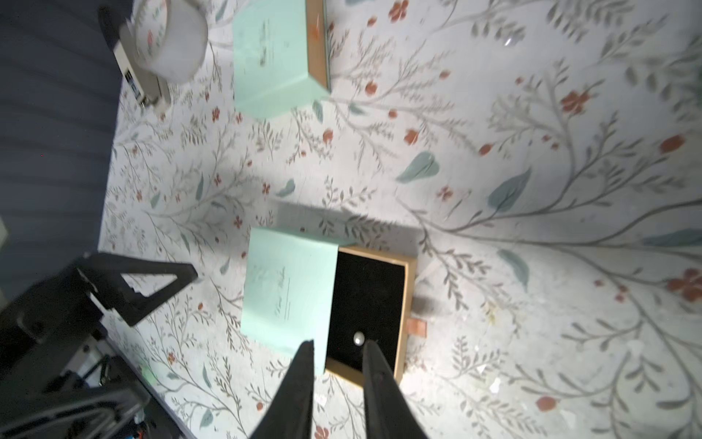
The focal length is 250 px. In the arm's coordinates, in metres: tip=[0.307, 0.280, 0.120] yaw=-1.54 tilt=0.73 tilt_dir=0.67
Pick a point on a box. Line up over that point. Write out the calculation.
Box: pixel (281, 60)
Spot straight below the gripper: (403, 303)
Error right in the image ≈ -0.094 m
Error up in the image ≈ 0.187 m
Image right, in the arm's axes = (cos(yaw), sin(yaw)) = (cos(-1.54), sin(-1.54)) = (0.031, -1.000)
Image up, in the arm's axes = (-sin(yaw), cos(yaw)) = (1.000, 0.031)
Move = error right · image right + error up · image up = -0.094 · (0.031, -1.000) + 0.187 · (1.000, 0.031) = (0.184, 0.100) m
Goal = tip + move = (0.307, 0.280) + (0.184, 0.100) = (0.491, 0.380) m
Distance to move = √(0.184² + 0.100²) = 0.209 m
Lined up before the move (within 0.02 m)? 0.209 ≥ 0.02, so no
